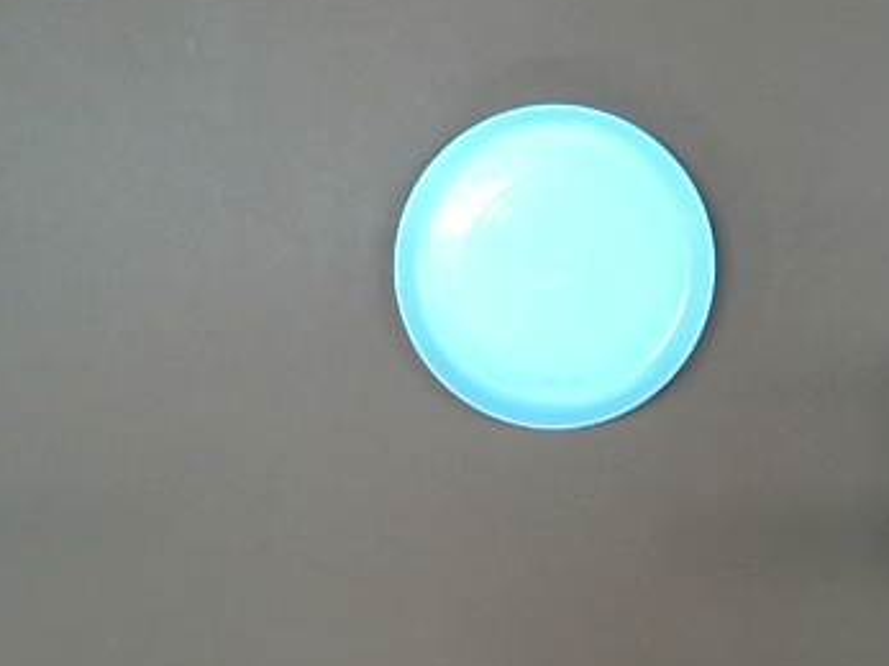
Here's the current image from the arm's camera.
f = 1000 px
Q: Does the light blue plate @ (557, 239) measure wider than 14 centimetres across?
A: Yes.
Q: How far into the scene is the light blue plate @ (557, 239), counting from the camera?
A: Maybe 58.2 centimetres.
